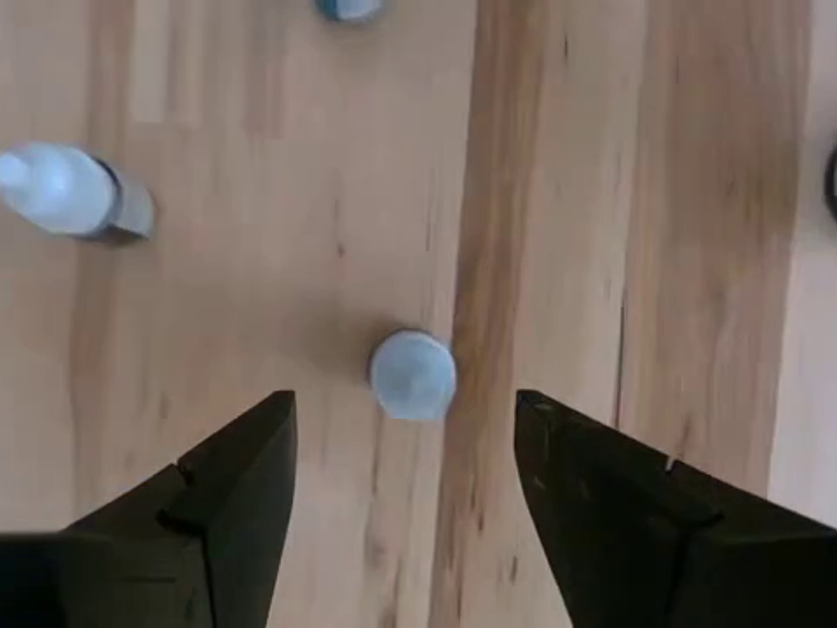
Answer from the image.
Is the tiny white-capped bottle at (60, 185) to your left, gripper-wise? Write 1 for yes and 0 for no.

1

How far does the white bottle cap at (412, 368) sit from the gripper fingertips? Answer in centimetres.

about 0.9 centimetres

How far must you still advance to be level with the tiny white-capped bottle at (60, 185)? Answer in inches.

about 0.5 inches

